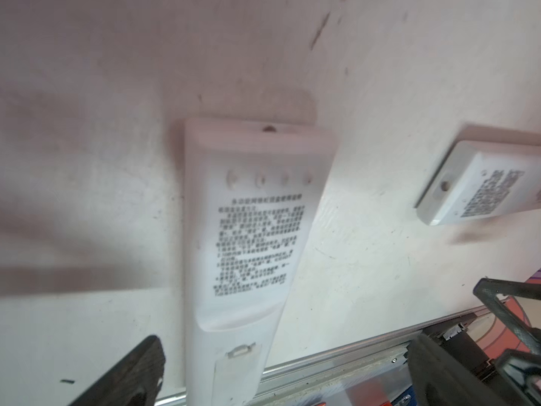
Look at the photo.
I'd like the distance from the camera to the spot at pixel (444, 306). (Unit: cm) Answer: Depth: 34.9 cm.
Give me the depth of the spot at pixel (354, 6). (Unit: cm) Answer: 7.6 cm or so.
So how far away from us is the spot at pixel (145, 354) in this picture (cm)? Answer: Looks like 8.5 cm.
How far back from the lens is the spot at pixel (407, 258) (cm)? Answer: That's 19.8 cm.
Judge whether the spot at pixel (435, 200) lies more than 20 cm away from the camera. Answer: No
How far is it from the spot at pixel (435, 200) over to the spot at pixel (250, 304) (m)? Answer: They're about 0.119 m apart.
